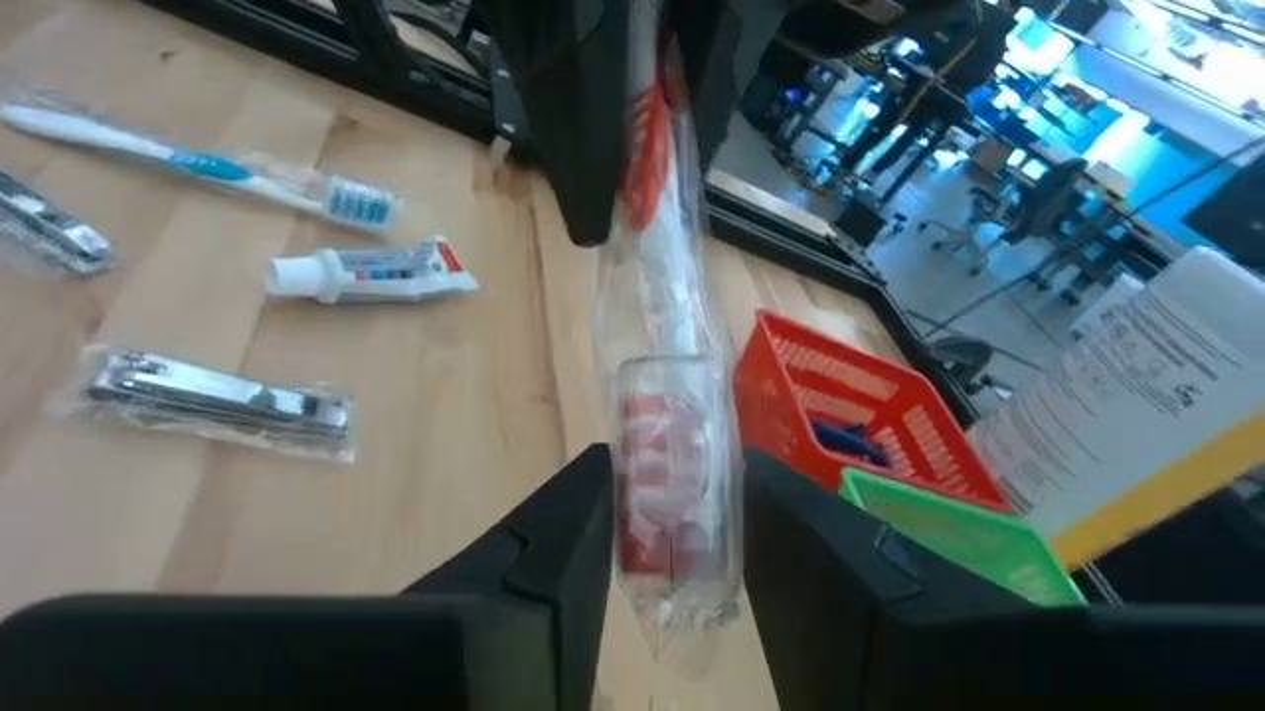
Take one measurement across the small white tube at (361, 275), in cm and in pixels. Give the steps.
Actual size ≈ 9.5 cm
Edges: (267, 286), (460, 265)
Size in the image = √((460 − 267)² + (286 − 265)²) = 194 px
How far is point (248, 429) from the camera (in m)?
0.23
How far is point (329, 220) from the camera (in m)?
0.33
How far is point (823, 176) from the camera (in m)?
4.49
